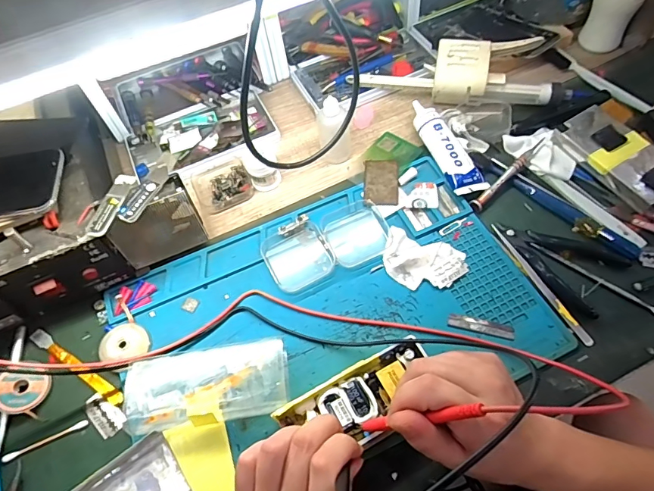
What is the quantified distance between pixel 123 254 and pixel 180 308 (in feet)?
0.24

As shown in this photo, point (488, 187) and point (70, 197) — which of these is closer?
point (70, 197)

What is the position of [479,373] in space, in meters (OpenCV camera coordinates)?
(0.101, 0.085, 0.290)

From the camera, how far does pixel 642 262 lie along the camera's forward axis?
16.24 inches

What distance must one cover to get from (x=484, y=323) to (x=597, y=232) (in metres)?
0.15

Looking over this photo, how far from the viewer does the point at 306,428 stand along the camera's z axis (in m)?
0.29

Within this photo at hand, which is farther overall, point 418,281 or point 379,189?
point 379,189

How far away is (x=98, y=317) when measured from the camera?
0.43 meters

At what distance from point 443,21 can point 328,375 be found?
1.709 feet

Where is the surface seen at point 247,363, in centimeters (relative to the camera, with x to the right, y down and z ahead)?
(-6.7, 9.9, 36.8)

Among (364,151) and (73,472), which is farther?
(364,151)

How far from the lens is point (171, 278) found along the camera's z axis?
1.471ft

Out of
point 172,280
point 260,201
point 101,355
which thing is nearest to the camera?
point 101,355

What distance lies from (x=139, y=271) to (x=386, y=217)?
26.1 cm

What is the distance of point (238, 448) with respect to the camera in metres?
0.36

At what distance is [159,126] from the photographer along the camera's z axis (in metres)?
0.56

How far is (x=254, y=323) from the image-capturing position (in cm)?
41.6

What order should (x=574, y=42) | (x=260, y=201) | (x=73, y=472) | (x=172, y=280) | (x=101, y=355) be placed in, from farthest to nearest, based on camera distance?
(x=574, y=42), (x=260, y=201), (x=172, y=280), (x=101, y=355), (x=73, y=472)

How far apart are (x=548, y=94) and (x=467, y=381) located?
373 mm

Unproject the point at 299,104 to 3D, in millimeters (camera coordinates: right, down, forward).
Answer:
(-36, -183, 573)

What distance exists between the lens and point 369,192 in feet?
1.56

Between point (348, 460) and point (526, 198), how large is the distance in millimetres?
326

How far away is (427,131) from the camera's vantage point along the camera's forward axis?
1.623 feet
